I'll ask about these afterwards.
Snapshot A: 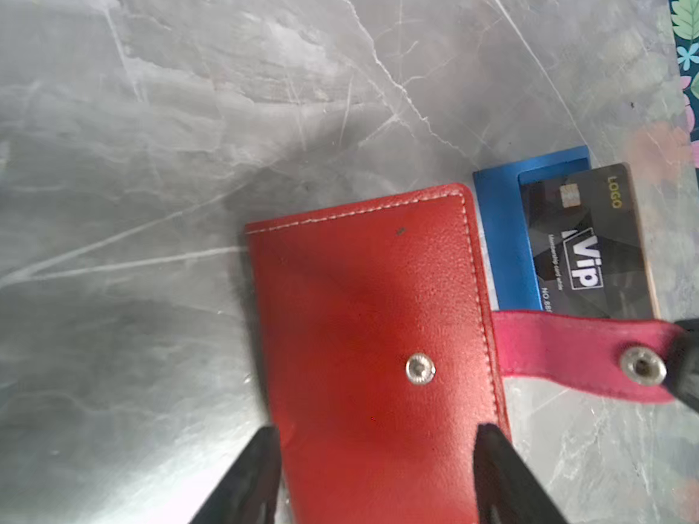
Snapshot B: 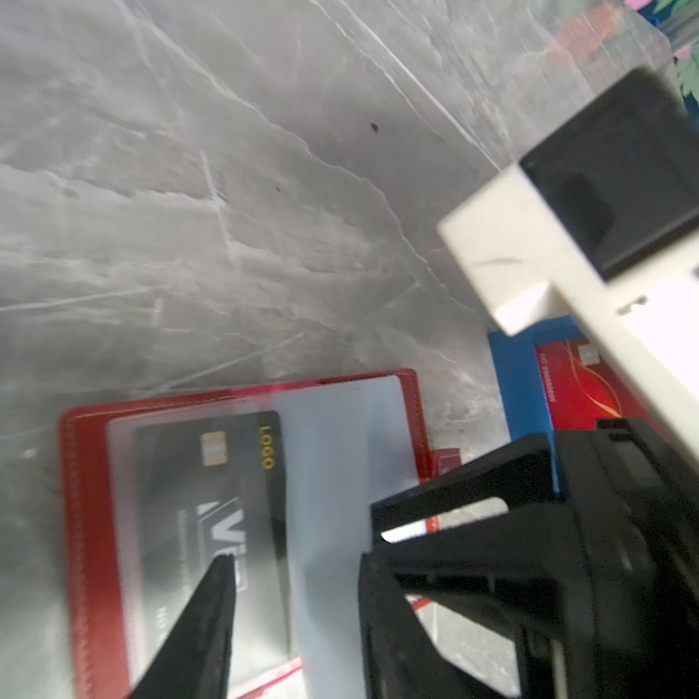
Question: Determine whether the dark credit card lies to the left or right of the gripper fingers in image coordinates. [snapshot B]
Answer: Left

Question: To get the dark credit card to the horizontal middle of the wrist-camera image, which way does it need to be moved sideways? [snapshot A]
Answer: Left

